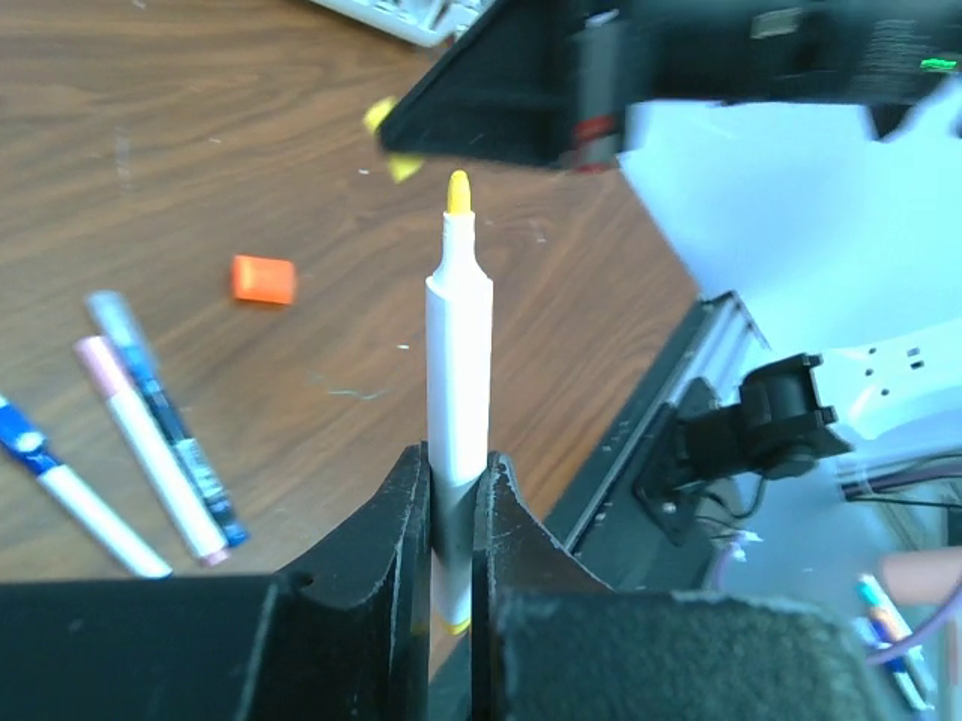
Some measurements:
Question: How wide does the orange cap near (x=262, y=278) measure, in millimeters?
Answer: approximately 33 millimeters

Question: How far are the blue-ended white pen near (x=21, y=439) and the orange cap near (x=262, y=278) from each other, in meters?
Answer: approximately 0.140 meters

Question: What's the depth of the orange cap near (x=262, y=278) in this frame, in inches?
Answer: approximately 13.2 inches

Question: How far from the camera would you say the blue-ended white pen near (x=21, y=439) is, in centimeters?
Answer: approximately 24.2 centimeters

